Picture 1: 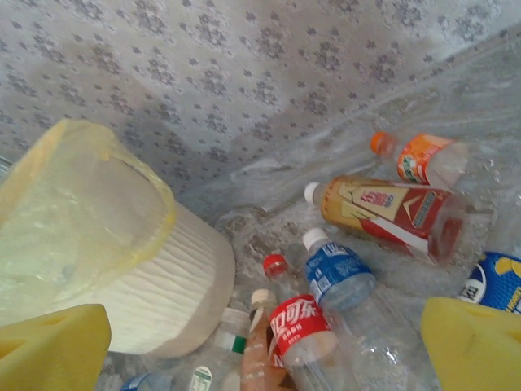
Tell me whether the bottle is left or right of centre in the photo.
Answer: Right.
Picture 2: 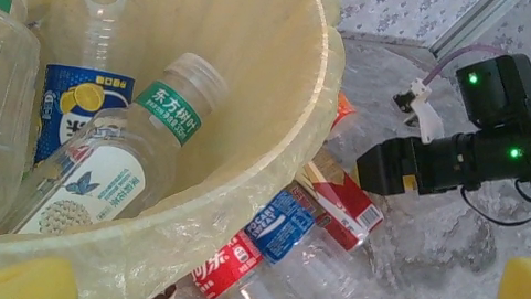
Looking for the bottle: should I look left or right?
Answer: Left.
